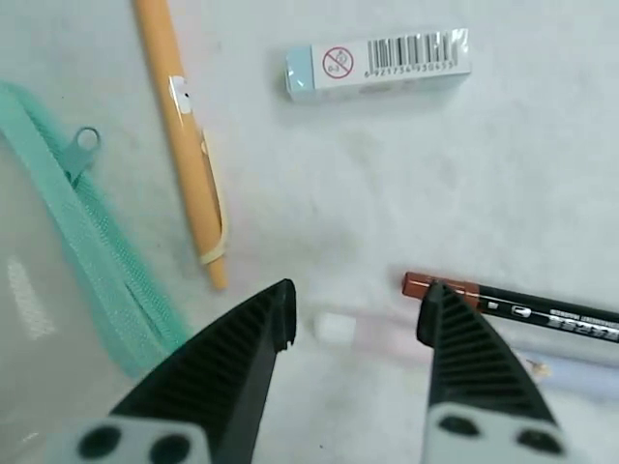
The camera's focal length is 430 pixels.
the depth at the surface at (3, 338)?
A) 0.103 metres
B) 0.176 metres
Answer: B)
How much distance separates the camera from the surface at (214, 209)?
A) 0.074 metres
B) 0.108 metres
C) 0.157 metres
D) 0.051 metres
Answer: C)
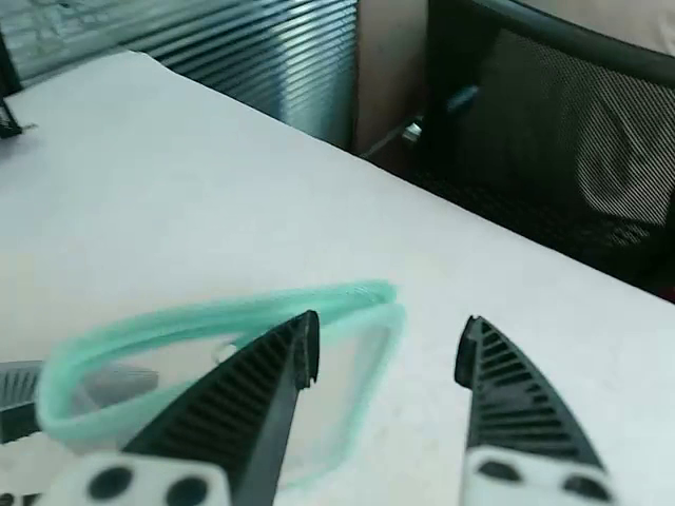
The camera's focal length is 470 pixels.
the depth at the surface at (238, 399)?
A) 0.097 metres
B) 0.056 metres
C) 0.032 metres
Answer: A)
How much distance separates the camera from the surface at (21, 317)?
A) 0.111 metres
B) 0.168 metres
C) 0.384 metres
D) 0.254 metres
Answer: C)
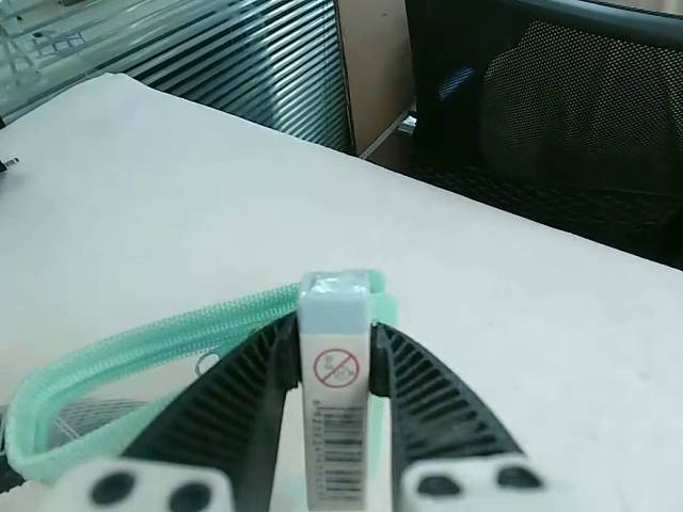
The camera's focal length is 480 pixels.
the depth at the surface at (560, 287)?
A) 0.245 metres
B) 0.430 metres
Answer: B)
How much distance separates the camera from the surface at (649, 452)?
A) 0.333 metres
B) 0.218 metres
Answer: A)
